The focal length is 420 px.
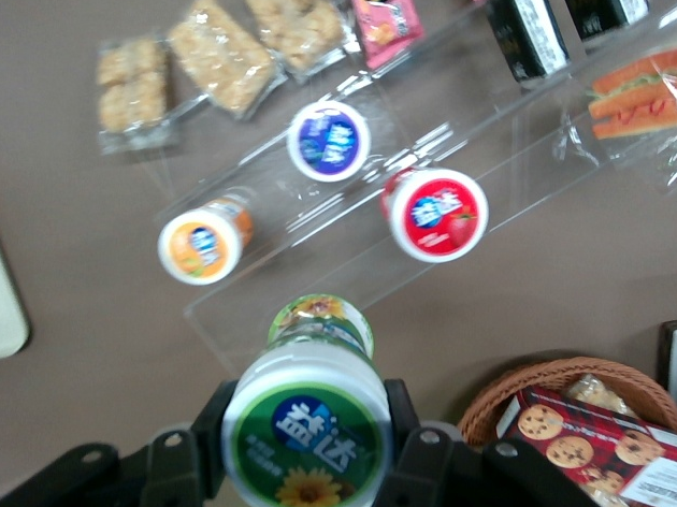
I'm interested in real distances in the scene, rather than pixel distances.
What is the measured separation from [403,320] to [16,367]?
0.477m

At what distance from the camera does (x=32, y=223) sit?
1.524 ft

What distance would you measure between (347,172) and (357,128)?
1.20 inches

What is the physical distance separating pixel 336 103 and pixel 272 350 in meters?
0.196

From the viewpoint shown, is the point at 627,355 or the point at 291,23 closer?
the point at 291,23

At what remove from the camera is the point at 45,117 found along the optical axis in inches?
17.23

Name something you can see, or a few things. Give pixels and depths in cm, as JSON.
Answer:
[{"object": "cylindrical green gum", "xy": [306, 429], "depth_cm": 12.1}]

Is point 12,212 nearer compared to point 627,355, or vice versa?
point 12,212

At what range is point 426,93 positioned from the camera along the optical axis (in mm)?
438

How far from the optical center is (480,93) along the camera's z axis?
43.9cm

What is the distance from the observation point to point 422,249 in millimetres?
241

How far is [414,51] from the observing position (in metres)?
0.426

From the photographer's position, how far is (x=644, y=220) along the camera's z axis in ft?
1.568

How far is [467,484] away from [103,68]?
1.526 feet

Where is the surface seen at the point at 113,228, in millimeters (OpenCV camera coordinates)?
(-255, -29, 468)

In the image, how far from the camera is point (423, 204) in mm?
235

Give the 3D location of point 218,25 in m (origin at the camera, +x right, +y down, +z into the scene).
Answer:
(-0.113, -0.216, 0.389)

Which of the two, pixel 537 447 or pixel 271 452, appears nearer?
pixel 271 452
